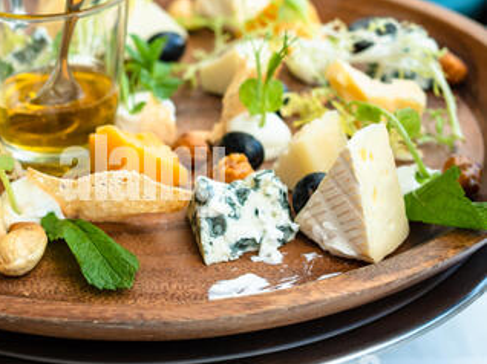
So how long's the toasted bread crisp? about 5.1 cm
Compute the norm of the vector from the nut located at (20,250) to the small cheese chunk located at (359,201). about 10.2 cm
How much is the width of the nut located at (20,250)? about 1.3 cm
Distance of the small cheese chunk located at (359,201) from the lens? about 33.2 cm
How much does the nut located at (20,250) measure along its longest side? about 1.8 cm
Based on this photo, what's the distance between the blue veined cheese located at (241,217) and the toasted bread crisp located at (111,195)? about 4.2 cm
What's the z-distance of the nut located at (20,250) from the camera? about 33.3 cm
